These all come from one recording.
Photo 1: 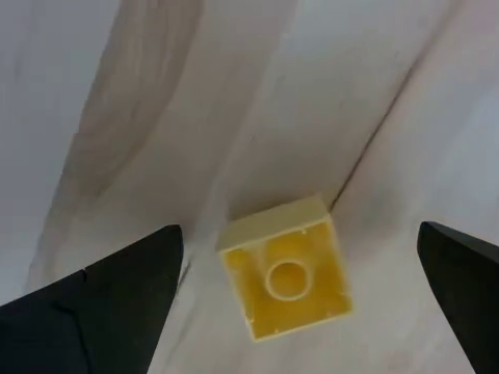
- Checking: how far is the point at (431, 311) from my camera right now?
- ~118 millimetres
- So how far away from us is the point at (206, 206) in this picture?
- ~110 millimetres
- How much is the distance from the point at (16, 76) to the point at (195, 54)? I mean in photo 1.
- ~51 millimetres
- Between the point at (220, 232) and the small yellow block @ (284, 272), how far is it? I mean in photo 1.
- ~28 millimetres
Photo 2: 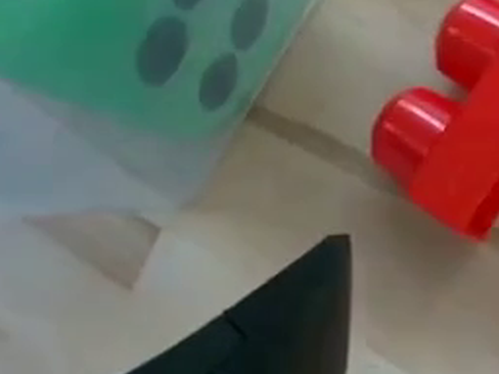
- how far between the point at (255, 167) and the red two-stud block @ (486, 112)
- ~81 millimetres
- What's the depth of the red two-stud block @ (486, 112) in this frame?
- ~149 millimetres
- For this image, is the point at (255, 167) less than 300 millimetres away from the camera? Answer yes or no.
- yes
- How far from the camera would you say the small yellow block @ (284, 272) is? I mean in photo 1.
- ~94 millimetres
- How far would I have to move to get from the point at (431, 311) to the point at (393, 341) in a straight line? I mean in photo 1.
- ~18 millimetres
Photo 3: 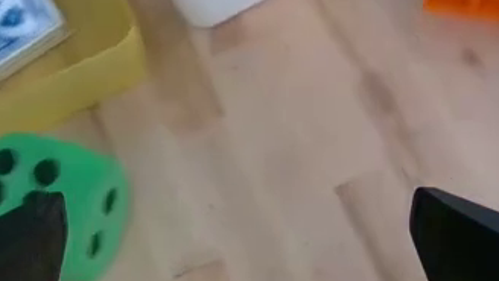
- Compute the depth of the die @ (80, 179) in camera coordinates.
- ~281 millimetres
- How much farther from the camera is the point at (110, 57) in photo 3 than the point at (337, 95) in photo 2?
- 122 millimetres
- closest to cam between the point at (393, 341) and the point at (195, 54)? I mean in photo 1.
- the point at (195, 54)
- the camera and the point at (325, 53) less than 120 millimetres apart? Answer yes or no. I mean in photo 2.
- no
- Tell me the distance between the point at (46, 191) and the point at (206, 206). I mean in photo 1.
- ~50 millimetres
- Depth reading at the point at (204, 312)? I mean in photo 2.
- ~209 millimetres
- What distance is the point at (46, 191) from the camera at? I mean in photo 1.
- ~111 millimetres
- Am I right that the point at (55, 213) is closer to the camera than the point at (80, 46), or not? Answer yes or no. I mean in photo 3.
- yes
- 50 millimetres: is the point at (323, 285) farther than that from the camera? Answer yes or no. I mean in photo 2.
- yes
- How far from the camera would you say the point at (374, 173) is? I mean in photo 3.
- ~340 millimetres
